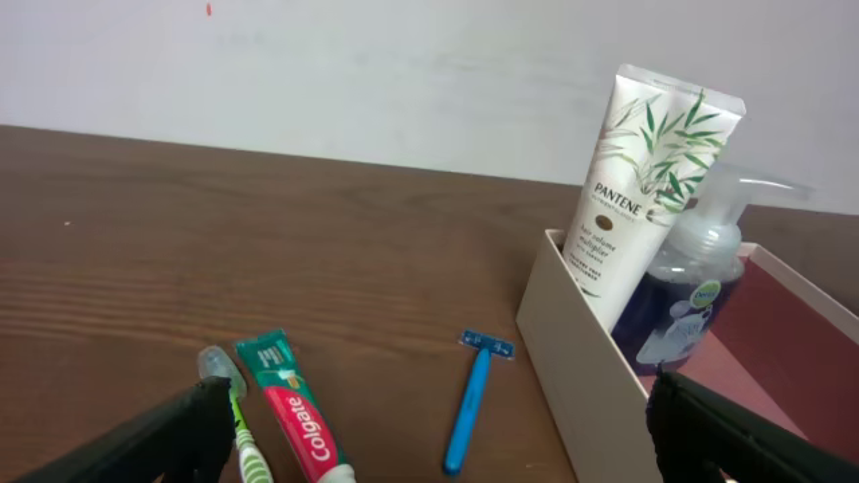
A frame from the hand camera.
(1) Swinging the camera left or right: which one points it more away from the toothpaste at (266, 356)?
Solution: right
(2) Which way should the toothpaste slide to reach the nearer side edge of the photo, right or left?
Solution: left
